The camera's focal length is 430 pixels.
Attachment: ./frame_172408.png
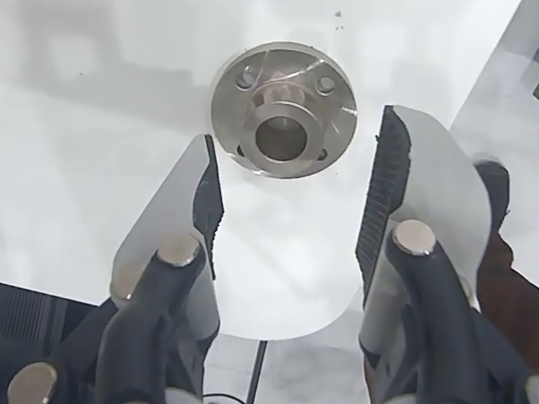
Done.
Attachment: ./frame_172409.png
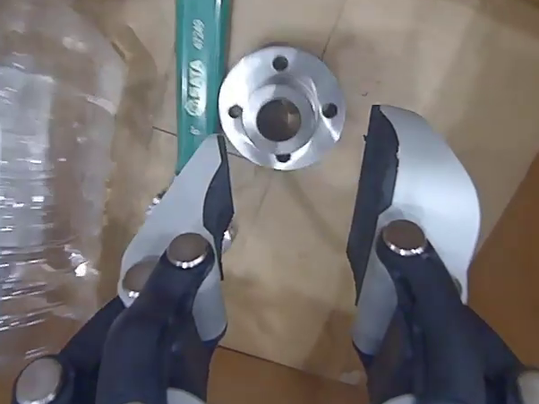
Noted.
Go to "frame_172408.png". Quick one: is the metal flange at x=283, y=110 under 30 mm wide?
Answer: no
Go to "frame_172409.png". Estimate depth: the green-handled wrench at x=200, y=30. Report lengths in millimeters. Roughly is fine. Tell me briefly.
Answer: It's about 175 mm away.
